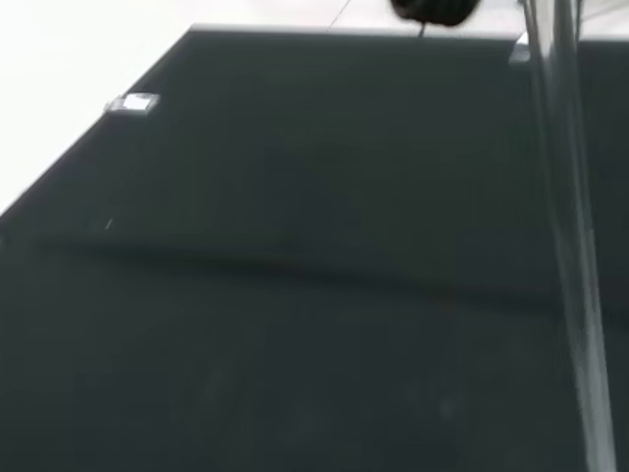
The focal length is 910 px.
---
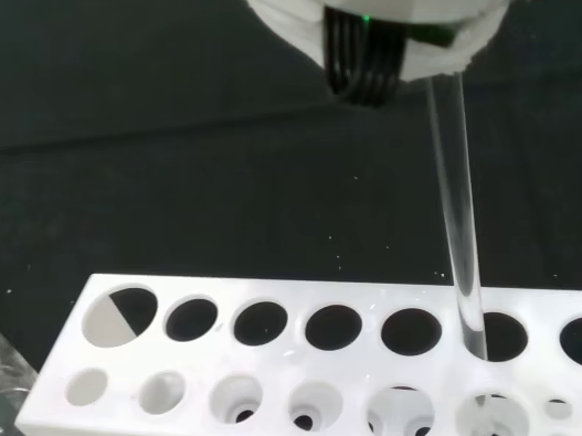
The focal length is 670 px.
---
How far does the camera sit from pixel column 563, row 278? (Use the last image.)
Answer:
~35.0cm
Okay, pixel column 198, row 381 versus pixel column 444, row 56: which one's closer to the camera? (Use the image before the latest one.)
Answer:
pixel column 198, row 381
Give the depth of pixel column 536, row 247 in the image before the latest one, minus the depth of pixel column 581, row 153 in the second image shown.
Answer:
18.5cm
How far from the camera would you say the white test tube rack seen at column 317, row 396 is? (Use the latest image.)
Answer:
~24.6cm
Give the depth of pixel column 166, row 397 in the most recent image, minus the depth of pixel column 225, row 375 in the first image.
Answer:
-29.9cm
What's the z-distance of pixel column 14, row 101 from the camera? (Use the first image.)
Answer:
~258.4cm
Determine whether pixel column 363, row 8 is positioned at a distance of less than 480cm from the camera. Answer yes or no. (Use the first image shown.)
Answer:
yes
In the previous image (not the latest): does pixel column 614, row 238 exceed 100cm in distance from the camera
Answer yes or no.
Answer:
no
